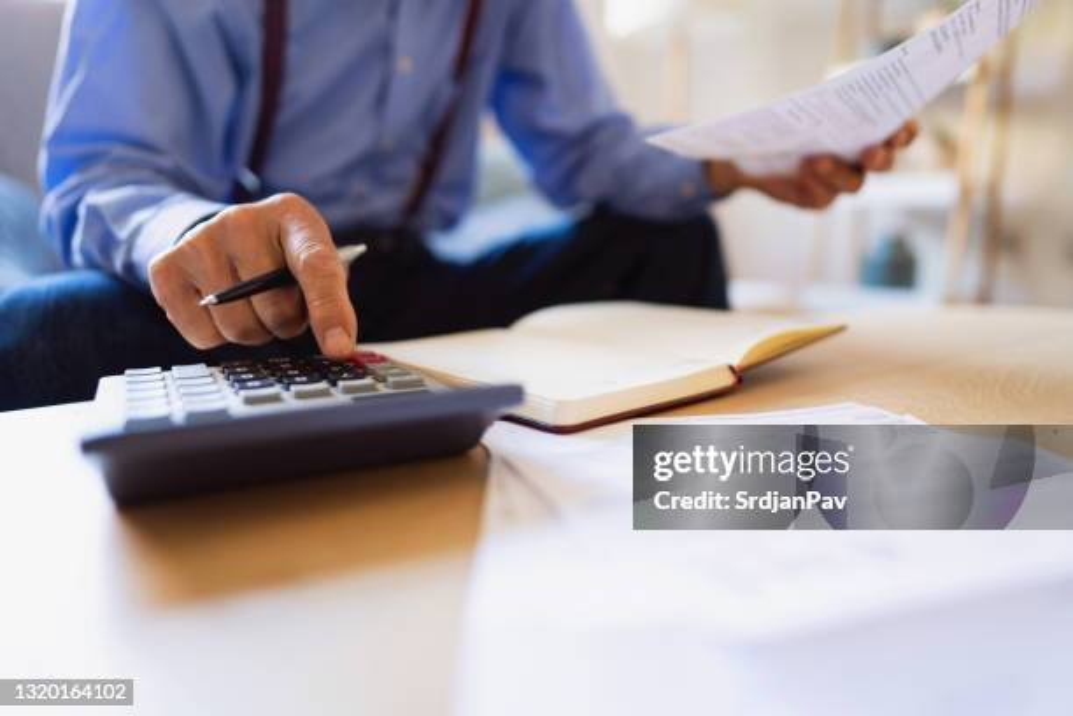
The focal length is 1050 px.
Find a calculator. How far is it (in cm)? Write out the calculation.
Location: (276, 423)
Endpoints: (83, 441), (521, 399)
Apparent size = sqrt((521 - 83)^2 + (441 - 399)^2) = 440 px
Physical size ≈ 16.8 cm
Distance = focal length * physical size / apparent size = 1050 * 16.8 / 440 = 40.1 cm
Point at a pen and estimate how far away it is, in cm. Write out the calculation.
Location: (274, 279)
Endpoints: (200, 304), (367, 248)
Apparent size = sqrt((367 - 200)^2 + (304 - 248)^2) = 176 px
Physical size ≈ 8.4 cm
Distance = focal length * physical size / apparent size = 1050 * 8.4 / 176 = 50.1 cm
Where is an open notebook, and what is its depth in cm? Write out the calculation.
Location: (607, 358)
Endpoints: (369, 348), (842, 327)
Apparent size = sqrt((842 - 369)^2 + (348 - 327)^2) = 473 px
Physical size ≈ 25.7 cm
Distance = focal length * physical size / apparent size = 1050 * 25.7 / 473 = 57.1 cm
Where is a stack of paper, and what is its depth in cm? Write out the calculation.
Location: (607, 460)
Endpoints: (491, 485), (916, 418)
Apparent size = sqrt((916 - 491)^2 + (485 - 418)^2) = 430 px
Physical size ≈ 17.9 cm
Distance = focal length * physical size / apparent size = 1050 * 17.9 / 430 = 43.7 cm
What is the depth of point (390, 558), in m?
0.37
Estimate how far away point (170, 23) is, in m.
0.77
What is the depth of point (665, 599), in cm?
34.9
